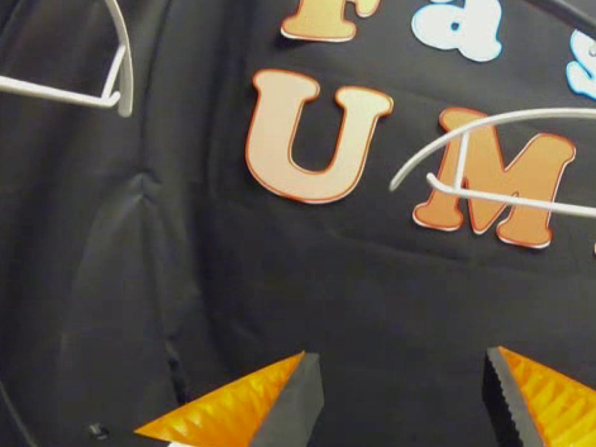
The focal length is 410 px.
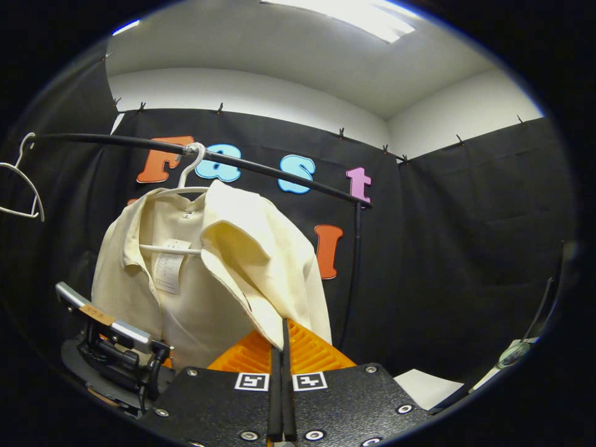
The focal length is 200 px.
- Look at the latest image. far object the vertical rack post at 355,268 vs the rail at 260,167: the vertical rack post
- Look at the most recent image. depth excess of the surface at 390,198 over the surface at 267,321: 114 centimeters
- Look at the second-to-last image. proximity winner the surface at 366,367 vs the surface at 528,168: the surface at 528,168
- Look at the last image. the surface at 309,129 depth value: 113 centimeters
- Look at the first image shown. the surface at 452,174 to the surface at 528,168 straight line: 21 centimeters
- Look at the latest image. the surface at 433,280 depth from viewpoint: 96 centimeters
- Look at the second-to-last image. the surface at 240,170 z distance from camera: 102 centimeters
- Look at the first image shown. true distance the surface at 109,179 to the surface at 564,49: 125 centimeters
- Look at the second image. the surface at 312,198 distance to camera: 108 centimeters
